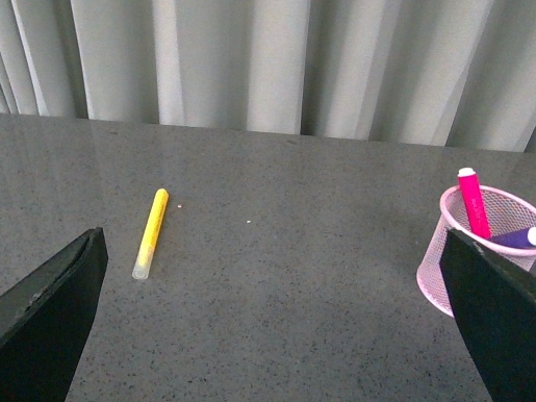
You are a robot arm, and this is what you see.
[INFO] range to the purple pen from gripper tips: 13.2 inches
